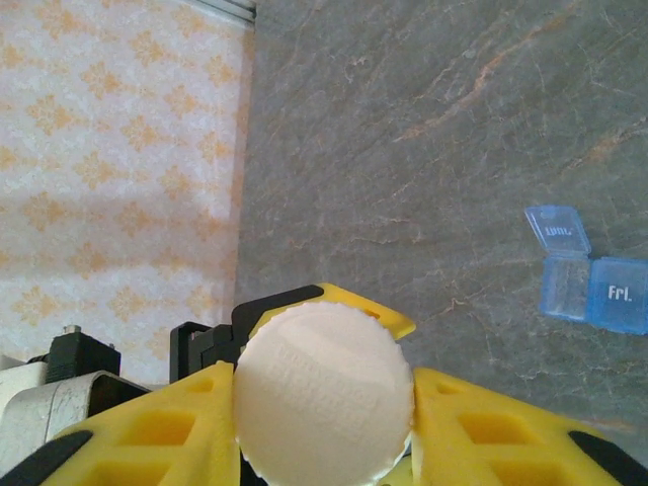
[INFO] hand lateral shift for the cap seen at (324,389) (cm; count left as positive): +0.1
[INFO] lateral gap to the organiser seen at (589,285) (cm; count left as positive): -15.3
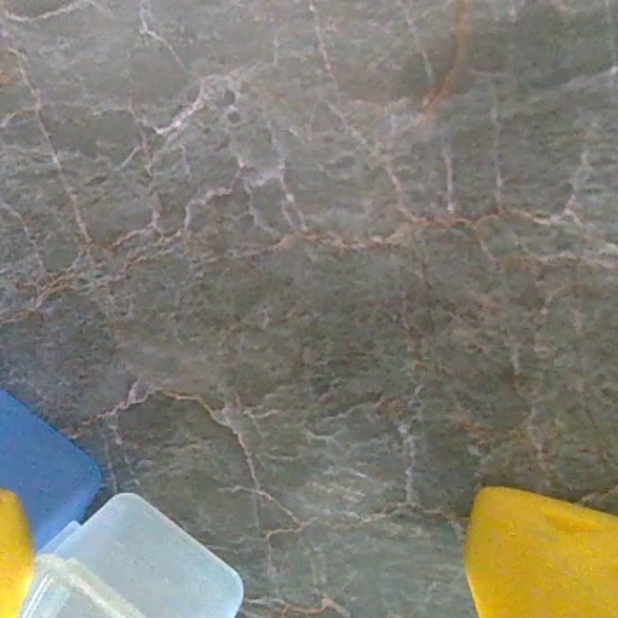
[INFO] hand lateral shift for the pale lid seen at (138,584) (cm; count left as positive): +1.5
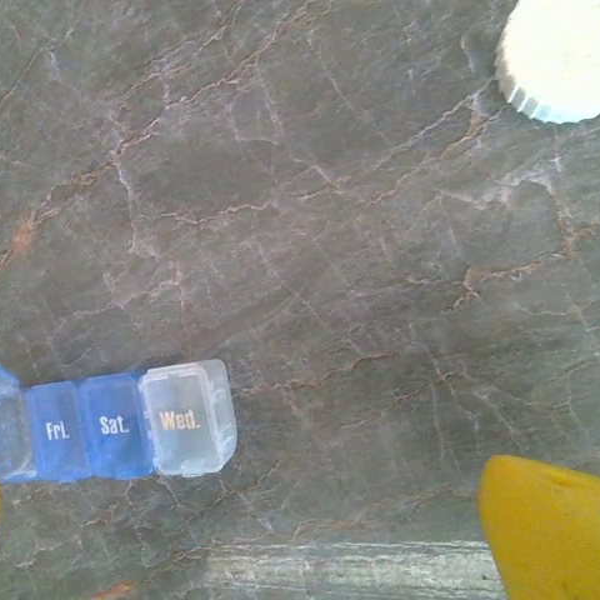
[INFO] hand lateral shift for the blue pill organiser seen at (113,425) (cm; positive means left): +4.8
